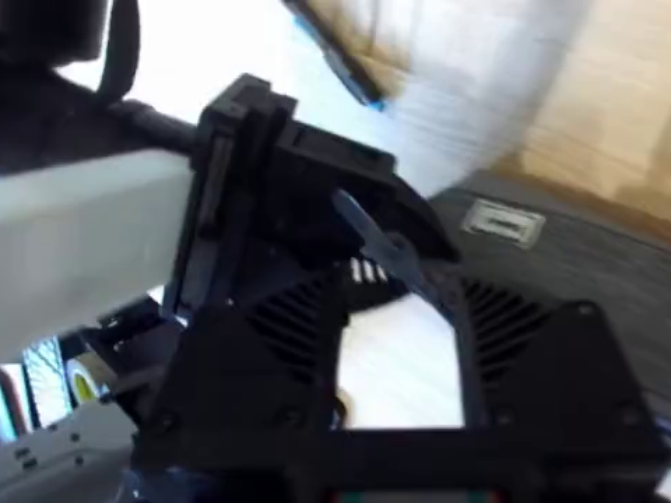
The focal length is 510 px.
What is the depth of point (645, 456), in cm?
10.2
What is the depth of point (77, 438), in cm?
36.0
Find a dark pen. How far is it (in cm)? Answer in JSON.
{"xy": [354, 77], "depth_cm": 33.5}
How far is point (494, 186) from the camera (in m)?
0.287
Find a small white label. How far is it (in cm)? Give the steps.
Position in the image: (494, 218)
Edge pixels: (468, 212), (539, 233)
Apparent size = √((539 - 468)² + (233 - 212)²) = 74 px
True size ≈ 4.0 cm
Distance = focal length × true size / apparent size = 510 × 4.0 / 74 = 27.6 cm
